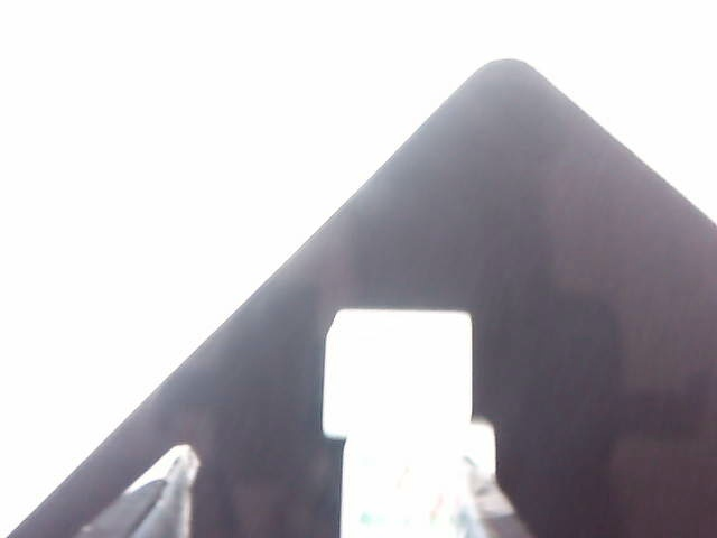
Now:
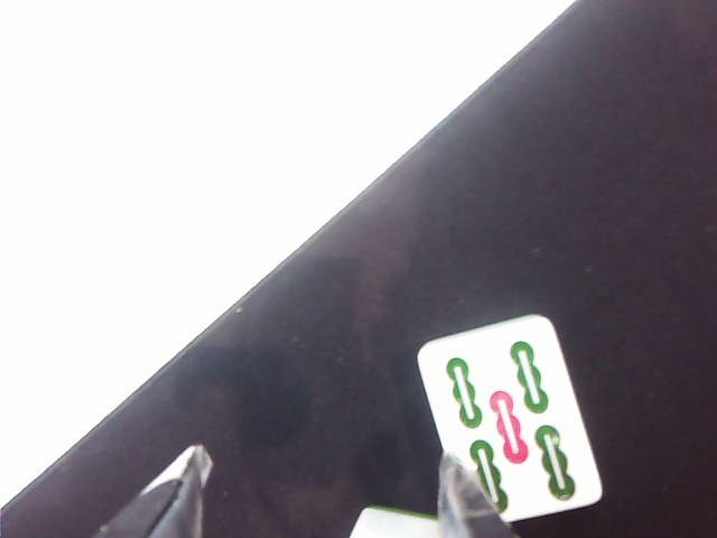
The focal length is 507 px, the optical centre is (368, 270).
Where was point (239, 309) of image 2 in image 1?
[153, 399]
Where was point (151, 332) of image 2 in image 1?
[74, 426]
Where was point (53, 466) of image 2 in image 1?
out of view
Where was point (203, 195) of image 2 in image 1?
[120, 303]
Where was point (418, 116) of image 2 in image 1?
[297, 230]
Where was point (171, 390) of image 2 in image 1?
[93, 478]
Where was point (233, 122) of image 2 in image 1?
[146, 241]
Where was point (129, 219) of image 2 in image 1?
[53, 327]
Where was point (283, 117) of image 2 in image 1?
[189, 235]
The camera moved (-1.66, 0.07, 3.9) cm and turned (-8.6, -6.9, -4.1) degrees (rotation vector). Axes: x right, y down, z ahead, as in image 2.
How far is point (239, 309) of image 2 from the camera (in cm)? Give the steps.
In image 1: (153, 399)
Lens distortion: small
With the camera's turn undone = (153, 399) rotated by (8.6, 6.9, 4.1) degrees = (221, 304)
Shift in x = 221 - 239 = -18 px
Pixels from centre = 221 - 368 = -147 px
Depth = (focal length * move right - pixels from centre * move ahead) / shift = (507 * (-1.66) - (-147) * 3.9) / (-18) = (-841.62 - (-573.3)) / (-18) = -268.32 / (-18) = 14.9 cm
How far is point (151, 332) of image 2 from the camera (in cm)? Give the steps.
In image 1: (74, 426)
Lens distortion: small
With the camera's turn undone = (74, 426) rotated by (8.6, 6.9, 4.1) degrees = (151, 322)
Shift in y = 322 - 332 = -10 px
Pixels from centre = 322 - 270 = 52 px
Depth = (focal length * move down - pixels from centre * move ahead) / shift = (507 * 0.07 - 52 * 3.9) / (-10) = (35.49 - 202.8) / (-10) = -167.31 / (-10) = 16.7 cm
